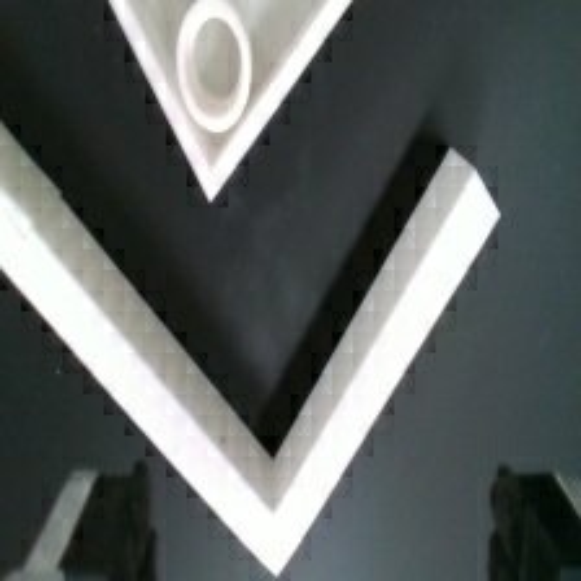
The distance from the camera to pixel (509, 58) is 0.219m.
From where the picture was taken, pixel (177, 341) is about 0.240m away.
Depth comparison of pixel (172, 273) and pixel (19, 213): the farther is pixel (172, 273).
Measured from the camera, pixel (6, 359) is 0.239m away.
Measured from the camera, pixel (123, 338) is 0.209m away.
Relative to the camera, pixel (136, 260) sits at a depth of 0.229m.
